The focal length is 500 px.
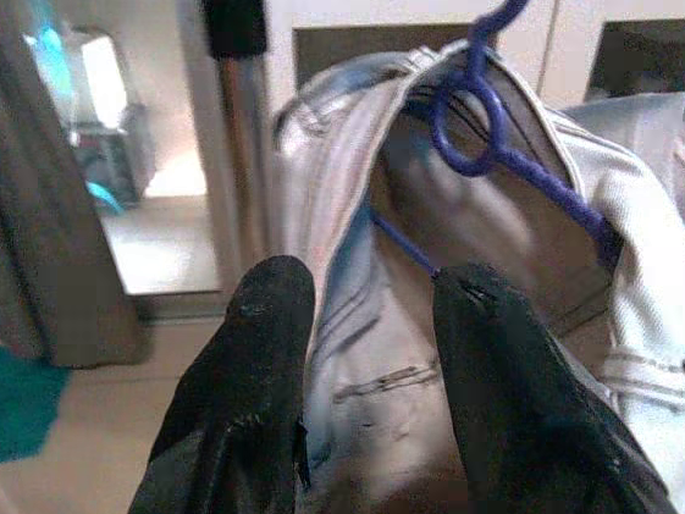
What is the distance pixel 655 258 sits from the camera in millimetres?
136

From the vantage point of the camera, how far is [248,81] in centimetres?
17.1

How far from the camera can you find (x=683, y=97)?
0.245m

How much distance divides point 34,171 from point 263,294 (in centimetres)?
94.6

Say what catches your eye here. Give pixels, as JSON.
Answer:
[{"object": "purple hanger", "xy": [478, 114]}]

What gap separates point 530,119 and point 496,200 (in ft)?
0.140

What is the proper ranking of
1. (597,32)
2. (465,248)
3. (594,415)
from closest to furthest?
(594,415) < (465,248) < (597,32)

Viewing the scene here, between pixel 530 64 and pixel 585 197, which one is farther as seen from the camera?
pixel 530 64

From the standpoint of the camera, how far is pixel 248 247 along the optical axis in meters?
0.215

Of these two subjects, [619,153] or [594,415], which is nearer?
[594,415]

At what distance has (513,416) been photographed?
0.212 ft

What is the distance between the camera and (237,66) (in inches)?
6.59

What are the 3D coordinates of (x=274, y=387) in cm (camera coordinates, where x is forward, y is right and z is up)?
(6.5, -0.9, -1.7)

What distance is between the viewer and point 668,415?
0.118 metres

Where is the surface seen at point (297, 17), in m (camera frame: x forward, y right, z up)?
(0.539, -0.050, 0.267)

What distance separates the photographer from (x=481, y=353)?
74 millimetres

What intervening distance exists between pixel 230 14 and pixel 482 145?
109 mm

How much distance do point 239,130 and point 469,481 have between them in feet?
0.471
